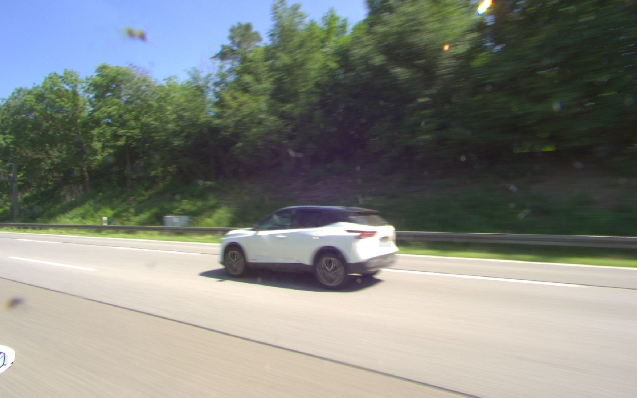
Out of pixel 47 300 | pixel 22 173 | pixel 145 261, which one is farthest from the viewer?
pixel 22 173

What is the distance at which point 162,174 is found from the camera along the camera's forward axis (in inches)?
1428

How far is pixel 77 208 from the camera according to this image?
4147 centimetres

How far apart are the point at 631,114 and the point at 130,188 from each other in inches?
1705

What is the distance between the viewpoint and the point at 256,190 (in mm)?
28049

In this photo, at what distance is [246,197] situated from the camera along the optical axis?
2775 centimetres

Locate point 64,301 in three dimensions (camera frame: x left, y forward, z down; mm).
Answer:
(4361, 6198, 1698)

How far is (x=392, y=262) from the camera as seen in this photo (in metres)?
6.22

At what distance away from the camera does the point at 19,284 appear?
773 cm

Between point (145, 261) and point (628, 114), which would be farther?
point (628, 114)

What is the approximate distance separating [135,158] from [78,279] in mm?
41445

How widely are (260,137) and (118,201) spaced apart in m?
19.8

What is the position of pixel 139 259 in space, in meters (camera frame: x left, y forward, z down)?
(5.87, 11.85, 1.91)

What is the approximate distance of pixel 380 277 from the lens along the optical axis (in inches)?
249

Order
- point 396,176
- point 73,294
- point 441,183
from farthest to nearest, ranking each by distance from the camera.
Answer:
point 396,176 > point 441,183 > point 73,294

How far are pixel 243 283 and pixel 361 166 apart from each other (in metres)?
18.6

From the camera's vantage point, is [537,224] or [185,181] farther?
[185,181]

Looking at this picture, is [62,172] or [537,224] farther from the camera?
[62,172]

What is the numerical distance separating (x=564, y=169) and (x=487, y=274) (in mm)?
12125

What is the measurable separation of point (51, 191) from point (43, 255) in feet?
150

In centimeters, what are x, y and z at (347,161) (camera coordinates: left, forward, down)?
(-231, 2840, -287)

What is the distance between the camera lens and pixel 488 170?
61.9 ft

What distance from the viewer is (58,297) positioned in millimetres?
6454
